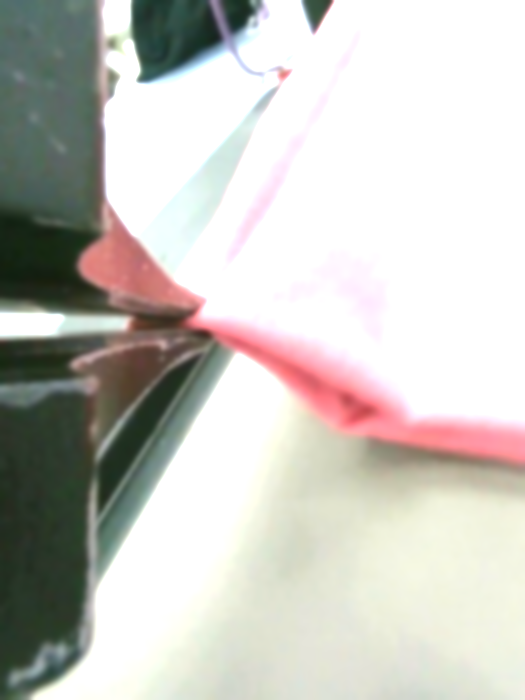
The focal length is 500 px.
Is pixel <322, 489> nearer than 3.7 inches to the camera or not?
No
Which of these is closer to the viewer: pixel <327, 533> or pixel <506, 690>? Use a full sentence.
Between pixel <327, 533> and pixel <506, 690>, the one that comes first in depth is pixel <506, 690>.
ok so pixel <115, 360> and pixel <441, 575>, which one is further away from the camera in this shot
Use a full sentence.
Measured from the camera, the farther of pixel <115, 360> and pixel <441, 575> is pixel <441, 575>.
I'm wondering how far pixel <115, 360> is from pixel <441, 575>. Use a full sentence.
The Euclidean distance from pixel <441, 575> to pixel <115, 360> measures 4.0 inches.
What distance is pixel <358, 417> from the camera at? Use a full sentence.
Along the camera's viewing axis, pixel <358, 417> is 5.9 inches out.
